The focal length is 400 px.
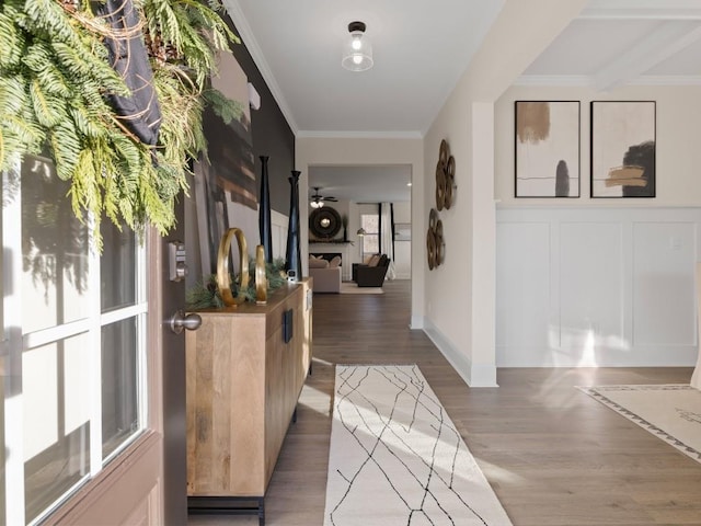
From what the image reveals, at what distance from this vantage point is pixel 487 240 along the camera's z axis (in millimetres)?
3158

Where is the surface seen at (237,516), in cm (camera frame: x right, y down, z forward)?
(-46, 102, 161)

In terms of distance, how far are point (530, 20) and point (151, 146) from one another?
2.27 m

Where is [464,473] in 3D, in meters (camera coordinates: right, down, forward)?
(0.54, 0.99, 1.87)

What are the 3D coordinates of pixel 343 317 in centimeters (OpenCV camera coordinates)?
(-11, 86, 630)

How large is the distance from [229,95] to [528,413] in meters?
2.69

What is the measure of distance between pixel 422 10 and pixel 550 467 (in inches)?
107

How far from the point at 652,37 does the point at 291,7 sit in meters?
2.59

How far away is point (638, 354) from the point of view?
145 inches

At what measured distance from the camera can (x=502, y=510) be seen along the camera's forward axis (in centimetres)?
162

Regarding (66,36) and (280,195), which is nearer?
(66,36)

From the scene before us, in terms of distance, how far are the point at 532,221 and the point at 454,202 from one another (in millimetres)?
740

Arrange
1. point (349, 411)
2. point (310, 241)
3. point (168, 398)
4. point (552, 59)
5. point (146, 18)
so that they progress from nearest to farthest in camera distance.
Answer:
point (146, 18)
point (168, 398)
point (349, 411)
point (552, 59)
point (310, 241)

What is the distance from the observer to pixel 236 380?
1479 millimetres

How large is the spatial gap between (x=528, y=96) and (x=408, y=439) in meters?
3.12

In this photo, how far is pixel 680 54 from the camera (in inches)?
126

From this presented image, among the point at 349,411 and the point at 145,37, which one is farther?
the point at 349,411

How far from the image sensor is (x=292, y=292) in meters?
2.30

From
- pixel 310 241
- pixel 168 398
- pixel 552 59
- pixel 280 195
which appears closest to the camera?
pixel 168 398

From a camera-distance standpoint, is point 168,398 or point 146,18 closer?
point 146,18

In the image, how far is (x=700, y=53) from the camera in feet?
10.4

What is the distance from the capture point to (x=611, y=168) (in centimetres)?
362

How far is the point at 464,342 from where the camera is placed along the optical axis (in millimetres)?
3379
